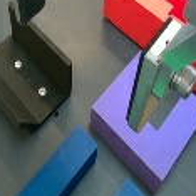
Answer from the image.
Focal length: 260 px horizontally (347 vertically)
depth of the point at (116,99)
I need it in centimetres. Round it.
32 cm
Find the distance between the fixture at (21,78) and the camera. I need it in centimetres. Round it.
35 cm
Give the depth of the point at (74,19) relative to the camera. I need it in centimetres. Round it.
42 cm
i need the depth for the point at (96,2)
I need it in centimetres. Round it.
44 cm
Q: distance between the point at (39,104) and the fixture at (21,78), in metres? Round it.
0.04 m
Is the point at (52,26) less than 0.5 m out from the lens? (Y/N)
Y
